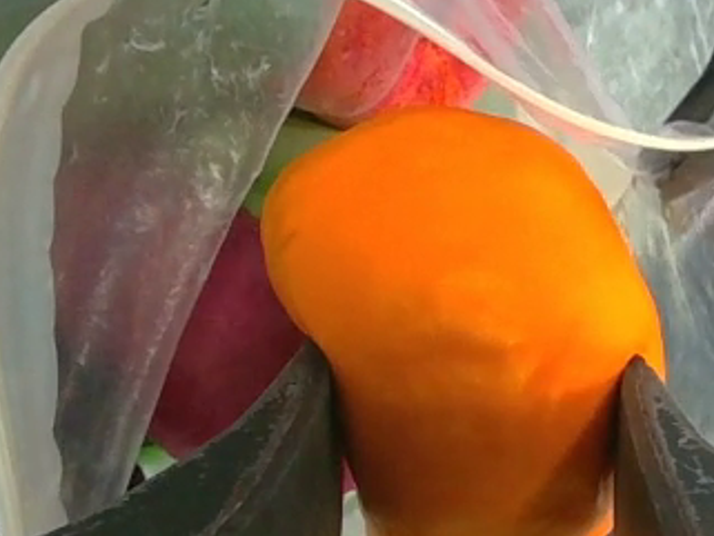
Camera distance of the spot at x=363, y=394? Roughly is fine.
About 130 millimeters
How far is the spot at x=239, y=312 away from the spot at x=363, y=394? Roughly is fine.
About 72 millimeters
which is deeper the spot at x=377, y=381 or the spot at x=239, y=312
The spot at x=239, y=312
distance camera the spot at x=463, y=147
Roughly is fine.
About 139 millimeters
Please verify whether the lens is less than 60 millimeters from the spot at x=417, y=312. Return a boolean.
False
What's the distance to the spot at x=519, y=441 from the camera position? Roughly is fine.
About 128 millimeters
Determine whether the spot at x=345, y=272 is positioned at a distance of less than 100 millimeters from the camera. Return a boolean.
False
